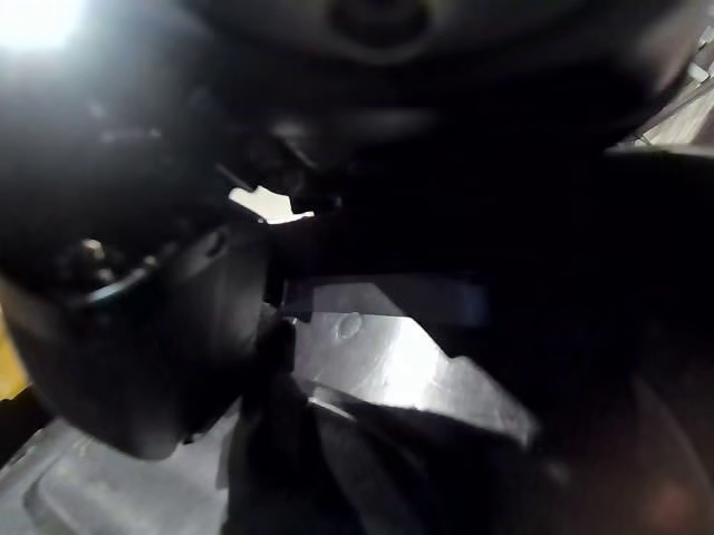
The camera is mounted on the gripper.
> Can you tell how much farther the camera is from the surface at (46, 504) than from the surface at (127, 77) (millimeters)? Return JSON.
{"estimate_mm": 72}
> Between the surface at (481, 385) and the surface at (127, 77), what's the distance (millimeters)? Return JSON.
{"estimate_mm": 140}
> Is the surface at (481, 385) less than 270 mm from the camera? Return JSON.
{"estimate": true}
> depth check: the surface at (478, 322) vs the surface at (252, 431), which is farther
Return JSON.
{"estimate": "surface at (478, 322)"}
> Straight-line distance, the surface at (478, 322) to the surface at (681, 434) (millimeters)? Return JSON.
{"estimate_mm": 52}
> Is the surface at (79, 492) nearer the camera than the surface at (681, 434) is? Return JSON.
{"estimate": false}
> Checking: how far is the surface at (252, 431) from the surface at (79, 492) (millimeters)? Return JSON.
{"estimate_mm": 84}
